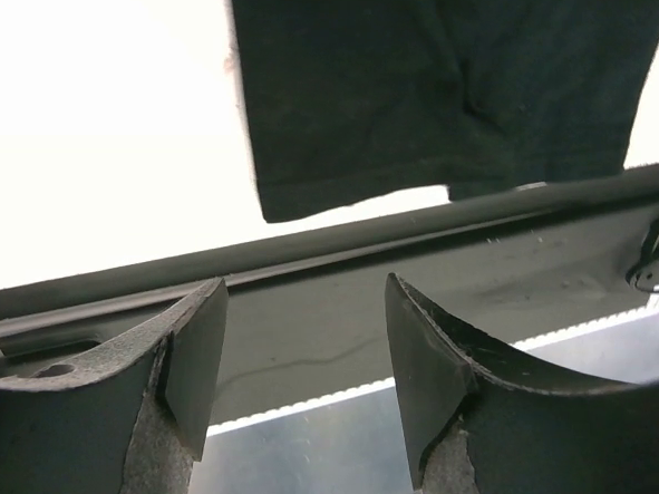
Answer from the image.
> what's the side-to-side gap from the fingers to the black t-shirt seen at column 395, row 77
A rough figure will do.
right 0.05 m
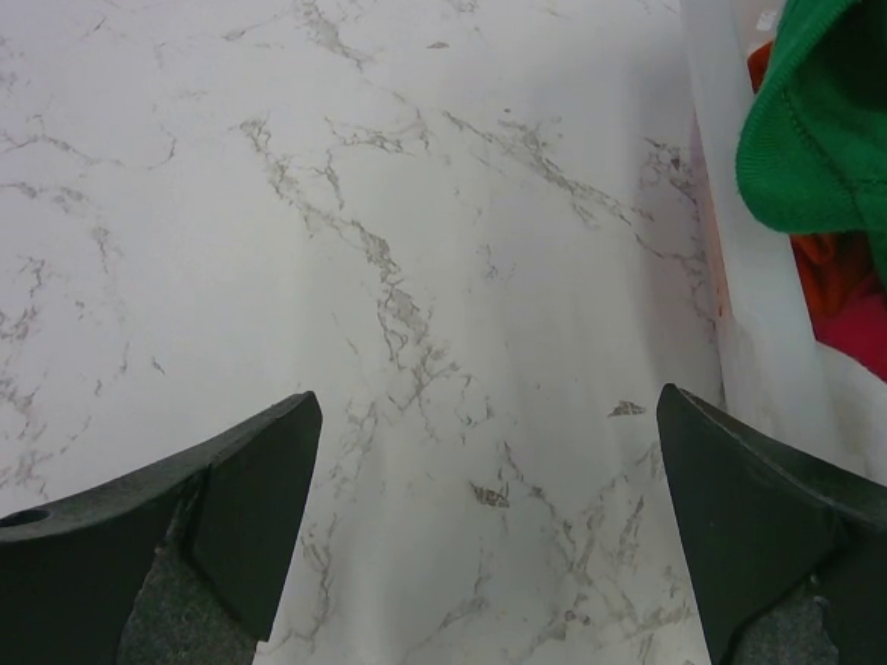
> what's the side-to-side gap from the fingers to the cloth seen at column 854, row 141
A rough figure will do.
right 0.07 m
